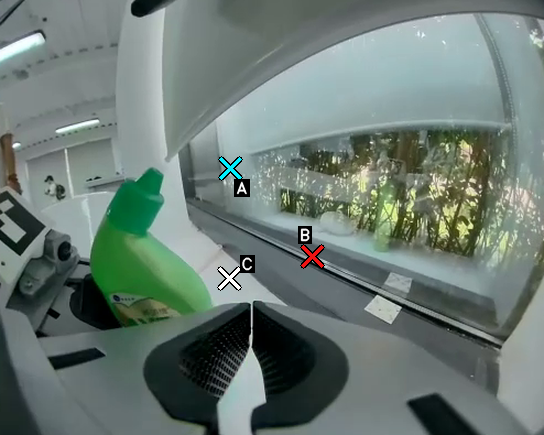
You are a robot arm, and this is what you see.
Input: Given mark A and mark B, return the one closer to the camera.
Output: mark B
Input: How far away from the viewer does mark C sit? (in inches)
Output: 14.6
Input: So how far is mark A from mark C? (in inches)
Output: 24.6
